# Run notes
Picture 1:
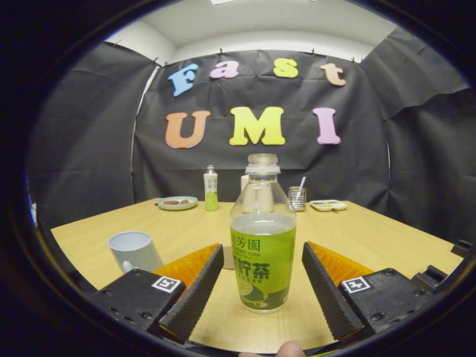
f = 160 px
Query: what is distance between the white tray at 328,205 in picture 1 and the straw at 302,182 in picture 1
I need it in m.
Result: approx. 0.168 m
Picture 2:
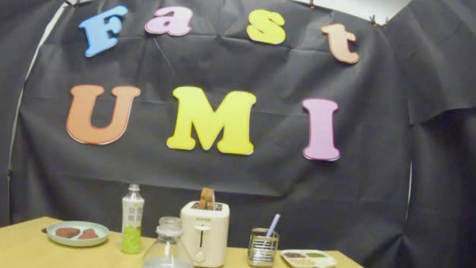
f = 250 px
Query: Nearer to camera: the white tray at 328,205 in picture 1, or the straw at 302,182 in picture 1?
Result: the white tray
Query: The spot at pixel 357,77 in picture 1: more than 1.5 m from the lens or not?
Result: no
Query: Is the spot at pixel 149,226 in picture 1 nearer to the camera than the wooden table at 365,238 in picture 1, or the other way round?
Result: the wooden table at 365,238 in picture 1
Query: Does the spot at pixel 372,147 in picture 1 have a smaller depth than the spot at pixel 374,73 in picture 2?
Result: yes
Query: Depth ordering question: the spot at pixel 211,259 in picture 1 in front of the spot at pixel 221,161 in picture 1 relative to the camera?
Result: yes
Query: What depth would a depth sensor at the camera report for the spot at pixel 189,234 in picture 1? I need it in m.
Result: approx. 0.403 m
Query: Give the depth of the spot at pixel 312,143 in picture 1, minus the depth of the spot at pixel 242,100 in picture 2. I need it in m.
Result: -0.146 m
